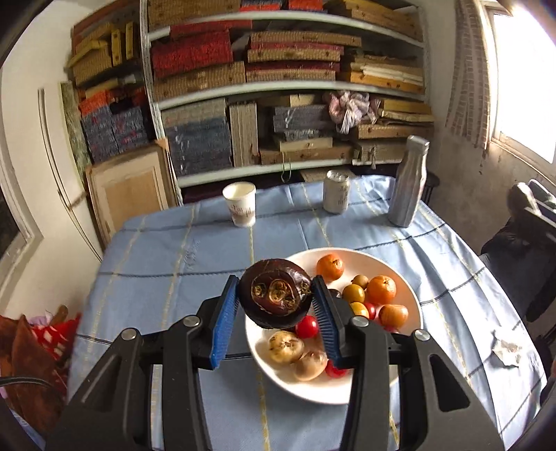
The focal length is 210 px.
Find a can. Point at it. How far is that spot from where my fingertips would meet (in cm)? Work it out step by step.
Where the fingertips would meet: at (274, 284), depth ~ 13.1 cm
Can: at (336, 184), depth ~ 46.2 cm
Forward = object depth - fingertip depth = 46.2 - 13.1 = 33.1 cm
Right of the fingertips ~ 14.0 cm
Down from the fingertips ~ -13.6 cm
Distance = sqrt(forward**2 + right**2 + down**2) = sqrt(33.1**2 + 14.0**2 + (-13.6)**2) = 38.4 cm
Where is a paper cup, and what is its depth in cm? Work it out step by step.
Location: (238, 194)
Opposite edges: (239, 182), (239, 226)
Span in the image = 226 - 182 = 44 px
True span ~ 10.4 cm
Depth = focal length * true span / span in the image = 210 * 10.4 / 44 = 49.6 cm
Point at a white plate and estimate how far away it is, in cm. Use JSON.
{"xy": [325, 390], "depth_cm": 19.5}
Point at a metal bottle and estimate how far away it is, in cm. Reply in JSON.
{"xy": [412, 169], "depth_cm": 37.6}
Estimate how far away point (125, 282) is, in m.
0.358
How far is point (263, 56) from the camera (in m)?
0.882
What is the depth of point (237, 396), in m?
0.210
